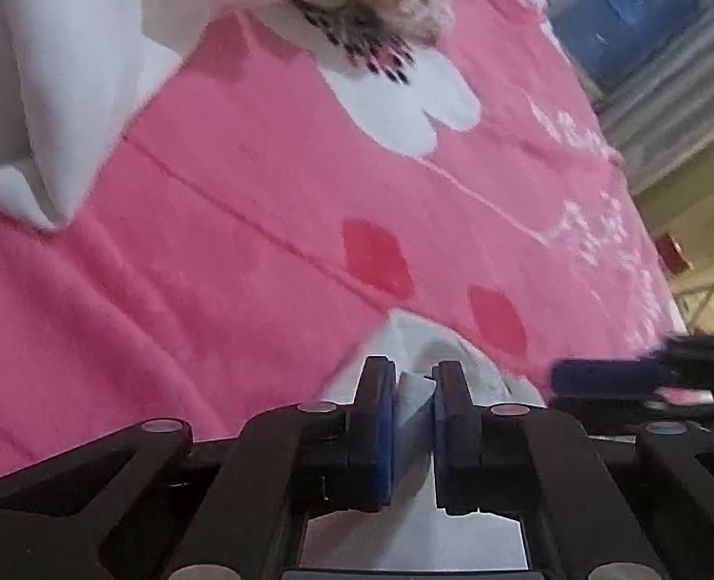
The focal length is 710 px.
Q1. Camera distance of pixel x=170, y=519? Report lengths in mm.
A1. 86

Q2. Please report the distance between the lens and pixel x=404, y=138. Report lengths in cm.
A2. 40.6

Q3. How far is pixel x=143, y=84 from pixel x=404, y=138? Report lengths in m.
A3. 0.198

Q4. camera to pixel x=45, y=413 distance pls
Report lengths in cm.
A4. 16.6

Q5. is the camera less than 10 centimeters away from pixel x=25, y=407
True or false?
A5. False.

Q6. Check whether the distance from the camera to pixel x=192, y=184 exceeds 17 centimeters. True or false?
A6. True.

